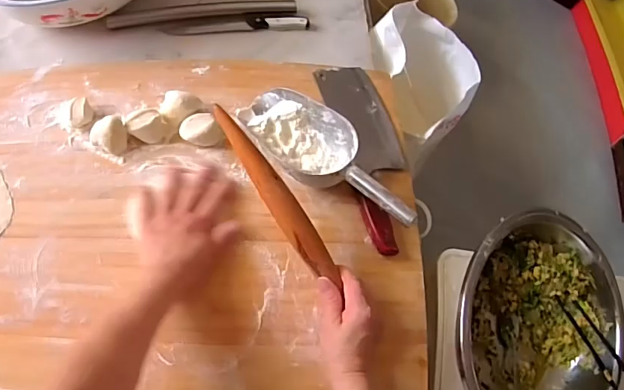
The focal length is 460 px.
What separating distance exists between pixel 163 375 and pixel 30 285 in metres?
0.204

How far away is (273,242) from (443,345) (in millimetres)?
283

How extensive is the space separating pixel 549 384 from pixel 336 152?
493mm

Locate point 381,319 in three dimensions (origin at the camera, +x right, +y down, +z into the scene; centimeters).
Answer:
(9.0, 15.0, 55.3)

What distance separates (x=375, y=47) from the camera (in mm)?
796

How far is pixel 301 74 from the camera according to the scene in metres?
0.694

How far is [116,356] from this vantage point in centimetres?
35.1

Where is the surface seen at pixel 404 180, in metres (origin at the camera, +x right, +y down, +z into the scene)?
(0.132, -0.023, 0.647)

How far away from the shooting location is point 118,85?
2.083ft

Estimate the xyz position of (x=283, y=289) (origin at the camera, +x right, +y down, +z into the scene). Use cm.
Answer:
(-3.3, 11.4, 55.1)

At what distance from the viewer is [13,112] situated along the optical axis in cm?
58.0

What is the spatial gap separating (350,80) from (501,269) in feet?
1.181

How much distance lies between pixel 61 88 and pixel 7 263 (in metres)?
0.284

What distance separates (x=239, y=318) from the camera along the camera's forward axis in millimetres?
520

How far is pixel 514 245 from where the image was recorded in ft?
2.051

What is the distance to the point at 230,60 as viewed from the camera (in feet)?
2.268

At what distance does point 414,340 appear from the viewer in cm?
56.1
